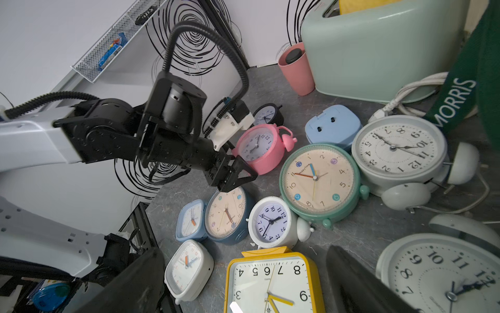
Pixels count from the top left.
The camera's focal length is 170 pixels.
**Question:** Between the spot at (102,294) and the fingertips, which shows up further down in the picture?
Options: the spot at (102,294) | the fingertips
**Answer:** the spot at (102,294)

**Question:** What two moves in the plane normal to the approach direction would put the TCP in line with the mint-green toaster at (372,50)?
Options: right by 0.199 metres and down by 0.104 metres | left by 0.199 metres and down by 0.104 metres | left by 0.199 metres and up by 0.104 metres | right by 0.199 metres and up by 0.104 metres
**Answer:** right by 0.199 metres and up by 0.104 metres

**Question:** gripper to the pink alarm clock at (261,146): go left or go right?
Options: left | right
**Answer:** right

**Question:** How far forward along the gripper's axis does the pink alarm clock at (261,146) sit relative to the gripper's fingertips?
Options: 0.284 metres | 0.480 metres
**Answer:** 0.284 metres

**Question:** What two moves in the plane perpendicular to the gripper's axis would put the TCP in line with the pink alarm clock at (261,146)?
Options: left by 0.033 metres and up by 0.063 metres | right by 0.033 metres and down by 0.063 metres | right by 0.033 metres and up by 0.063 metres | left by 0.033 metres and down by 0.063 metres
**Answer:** right by 0.033 metres and down by 0.063 metres

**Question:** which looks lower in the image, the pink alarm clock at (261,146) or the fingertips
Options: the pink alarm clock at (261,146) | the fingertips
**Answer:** the fingertips

